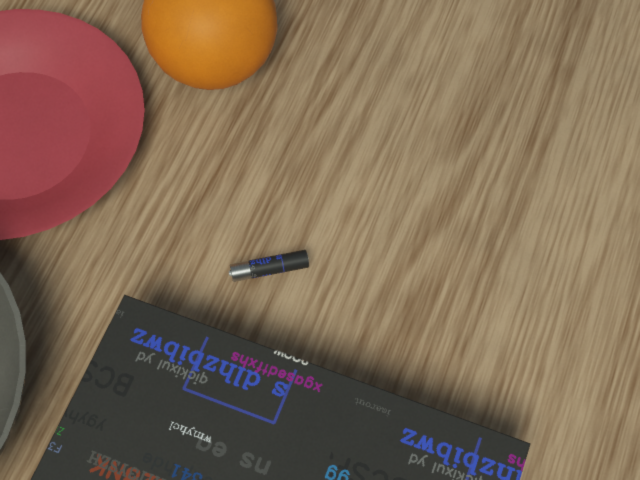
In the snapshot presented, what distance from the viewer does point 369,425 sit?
51.7cm

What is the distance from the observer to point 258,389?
525 millimetres

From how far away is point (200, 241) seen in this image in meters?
0.612

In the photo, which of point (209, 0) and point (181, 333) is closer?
point (181, 333)

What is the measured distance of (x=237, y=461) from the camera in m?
0.509

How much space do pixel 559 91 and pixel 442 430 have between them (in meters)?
0.250

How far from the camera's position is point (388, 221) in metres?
0.618

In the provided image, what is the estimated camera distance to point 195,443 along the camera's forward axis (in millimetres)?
513

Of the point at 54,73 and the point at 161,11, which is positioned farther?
the point at 54,73

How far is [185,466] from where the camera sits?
508mm

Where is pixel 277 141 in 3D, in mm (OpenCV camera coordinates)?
(-26, -60, 641)

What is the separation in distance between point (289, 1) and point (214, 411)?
0.964 feet

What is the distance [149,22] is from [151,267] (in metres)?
0.141

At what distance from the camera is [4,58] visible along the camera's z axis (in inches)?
25.89

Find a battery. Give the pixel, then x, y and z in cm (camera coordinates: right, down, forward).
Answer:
[269, 265], at (-2.8, 1.4, 59.4)

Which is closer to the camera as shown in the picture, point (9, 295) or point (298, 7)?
point (9, 295)

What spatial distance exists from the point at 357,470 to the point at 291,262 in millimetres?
136

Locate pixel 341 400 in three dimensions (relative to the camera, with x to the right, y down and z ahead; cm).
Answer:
(1.1, 7.9, 52.2)
